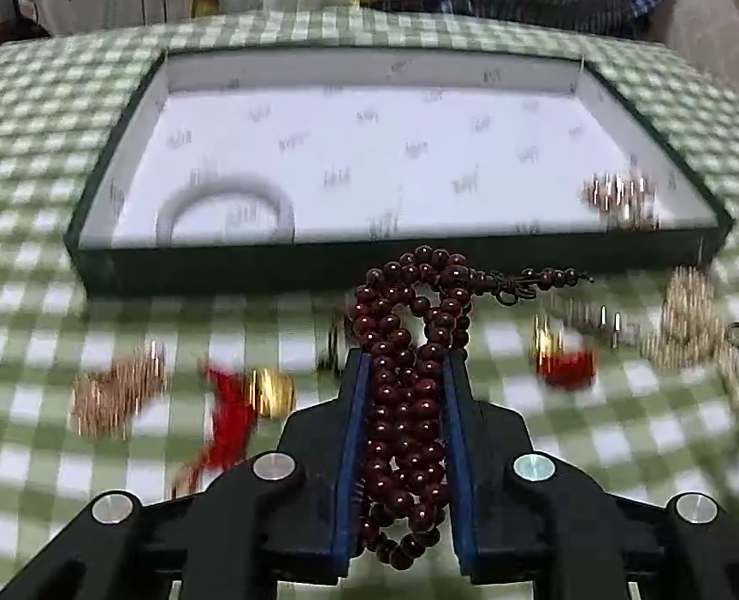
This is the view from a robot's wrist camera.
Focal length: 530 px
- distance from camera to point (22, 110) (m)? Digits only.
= 0.339
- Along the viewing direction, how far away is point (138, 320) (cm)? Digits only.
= 21.6
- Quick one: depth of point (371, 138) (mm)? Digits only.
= 319
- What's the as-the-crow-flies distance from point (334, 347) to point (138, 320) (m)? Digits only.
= 0.087
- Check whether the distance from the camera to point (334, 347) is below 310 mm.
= yes
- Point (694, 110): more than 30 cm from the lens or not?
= yes
